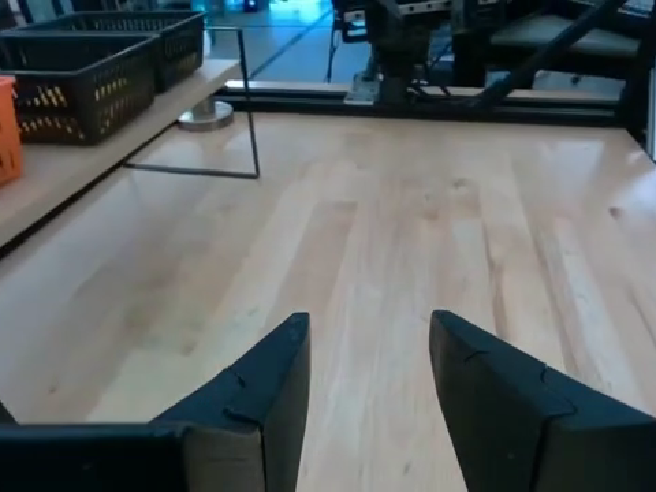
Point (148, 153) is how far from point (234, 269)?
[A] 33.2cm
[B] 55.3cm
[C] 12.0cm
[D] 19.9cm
[A]

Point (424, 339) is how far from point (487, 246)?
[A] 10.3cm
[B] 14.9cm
[B]

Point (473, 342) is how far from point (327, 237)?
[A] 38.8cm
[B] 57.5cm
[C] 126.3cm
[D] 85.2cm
[A]

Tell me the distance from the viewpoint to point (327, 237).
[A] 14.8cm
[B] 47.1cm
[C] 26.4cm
[B]

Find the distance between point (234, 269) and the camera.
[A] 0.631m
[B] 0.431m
[B]

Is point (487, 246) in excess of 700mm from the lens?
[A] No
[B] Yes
[A]

